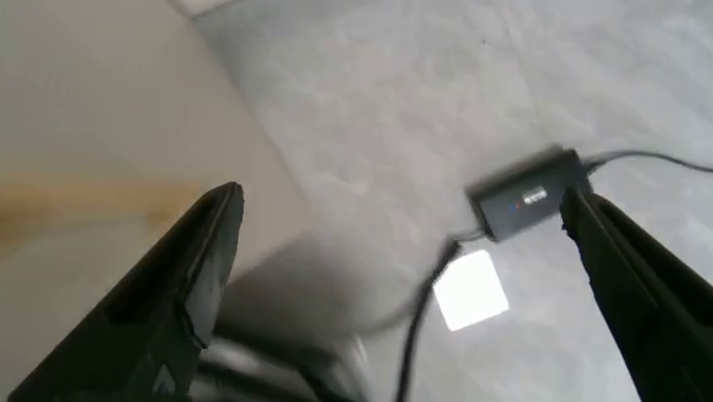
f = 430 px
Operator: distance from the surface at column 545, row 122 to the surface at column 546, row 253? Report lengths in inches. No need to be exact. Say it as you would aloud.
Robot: ten inches
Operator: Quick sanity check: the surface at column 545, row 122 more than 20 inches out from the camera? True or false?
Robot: true
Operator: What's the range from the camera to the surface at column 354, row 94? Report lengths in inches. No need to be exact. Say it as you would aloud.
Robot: thirty-one inches
